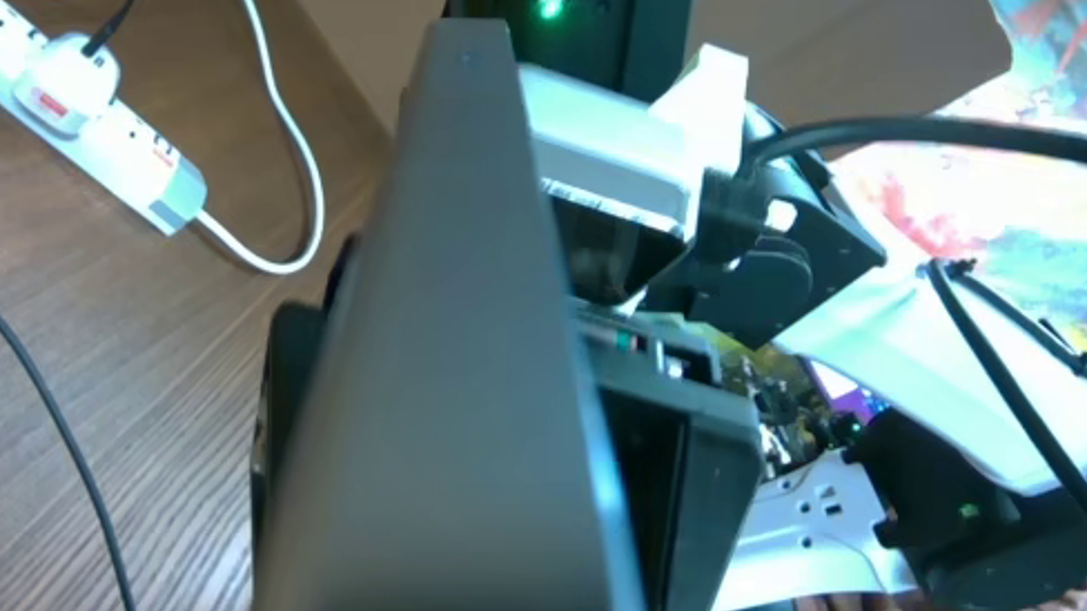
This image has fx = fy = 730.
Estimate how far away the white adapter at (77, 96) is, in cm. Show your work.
Real size ~ 7.0 cm
Edge pixels: (45, 138), (110, 56)
Size in pixels = sqrt((110 - 45)**2 + (138 - 56)**2) = 105 px
Depth = focal length * real size / size in pixels = 730 * 7.0 / 105 = 48.7 cm
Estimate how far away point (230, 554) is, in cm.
46.0
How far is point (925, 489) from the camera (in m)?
0.356
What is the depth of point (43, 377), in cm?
41.1
